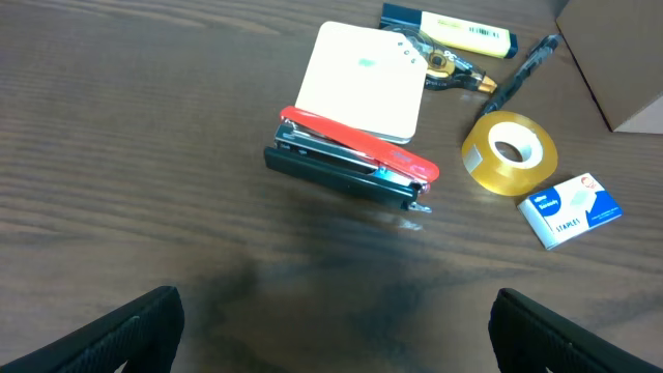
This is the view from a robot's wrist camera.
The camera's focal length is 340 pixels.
**Question:** Scanning the image column by column from left to right, which do you reach first, the stapler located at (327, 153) or the tape roll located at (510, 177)?
**Answer:** the stapler

**Question:** Should the camera swing left or right to carry the tape roll away from the centre of the view?
**Answer:** left

